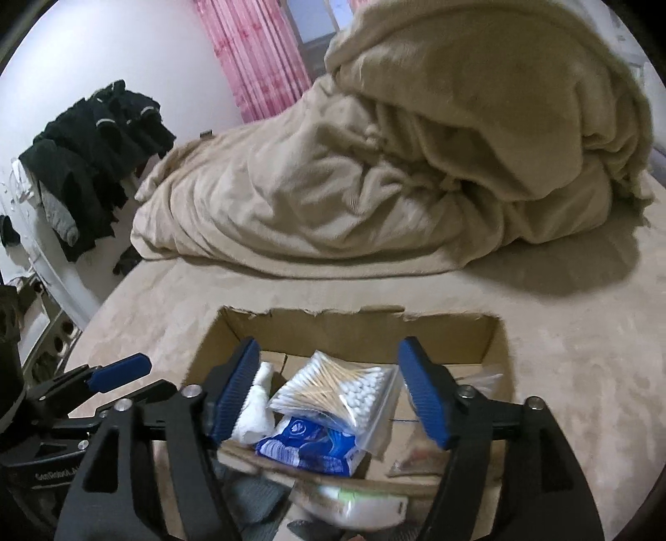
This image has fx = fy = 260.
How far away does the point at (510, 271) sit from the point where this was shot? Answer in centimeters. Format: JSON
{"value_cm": 25.8}

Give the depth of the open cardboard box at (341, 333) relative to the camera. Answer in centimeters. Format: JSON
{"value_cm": 21.3}

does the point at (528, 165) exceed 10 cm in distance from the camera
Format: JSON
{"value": true}

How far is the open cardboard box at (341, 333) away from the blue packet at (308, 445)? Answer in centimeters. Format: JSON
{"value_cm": 9.8}

